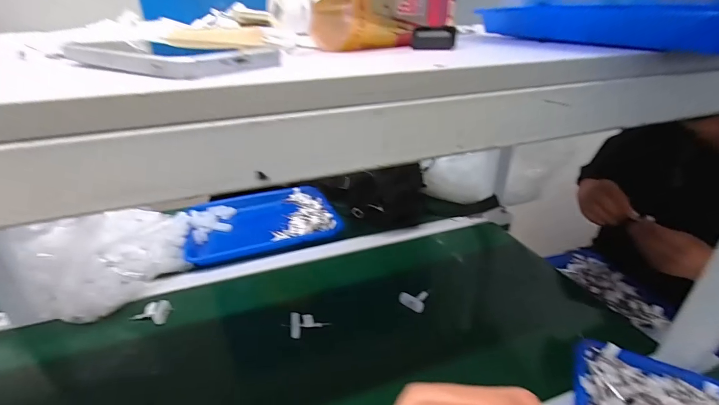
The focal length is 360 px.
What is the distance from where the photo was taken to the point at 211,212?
2.760 feet

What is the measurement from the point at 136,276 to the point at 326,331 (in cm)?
35.2

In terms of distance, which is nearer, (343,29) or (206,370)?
(343,29)

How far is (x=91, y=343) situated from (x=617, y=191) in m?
0.987

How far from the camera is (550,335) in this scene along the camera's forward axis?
874 millimetres

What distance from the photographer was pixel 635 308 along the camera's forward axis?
684 millimetres

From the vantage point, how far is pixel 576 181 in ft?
2.833

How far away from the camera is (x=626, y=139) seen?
2.393 ft

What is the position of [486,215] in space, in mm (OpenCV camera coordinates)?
(284, 30, 806)

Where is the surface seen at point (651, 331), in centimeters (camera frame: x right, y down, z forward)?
(52.0, 22.9, 64.3)

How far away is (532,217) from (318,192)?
0.579 metres

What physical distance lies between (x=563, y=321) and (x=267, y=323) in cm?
67.7

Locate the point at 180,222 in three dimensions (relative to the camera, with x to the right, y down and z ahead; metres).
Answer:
(-0.383, 0.042, 0.774)

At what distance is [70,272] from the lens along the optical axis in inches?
23.54

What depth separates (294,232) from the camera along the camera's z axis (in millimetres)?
776

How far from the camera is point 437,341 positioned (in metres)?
0.809

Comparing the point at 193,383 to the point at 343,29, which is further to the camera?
the point at 193,383

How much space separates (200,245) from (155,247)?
0.262ft

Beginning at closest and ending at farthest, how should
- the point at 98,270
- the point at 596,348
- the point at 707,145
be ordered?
the point at 596,348, the point at 707,145, the point at 98,270

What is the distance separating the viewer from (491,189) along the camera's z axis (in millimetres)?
790

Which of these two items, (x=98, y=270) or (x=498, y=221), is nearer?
(x=98, y=270)

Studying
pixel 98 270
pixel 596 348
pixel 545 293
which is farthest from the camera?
pixel 545 293

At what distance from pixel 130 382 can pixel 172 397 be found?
0.091 metres
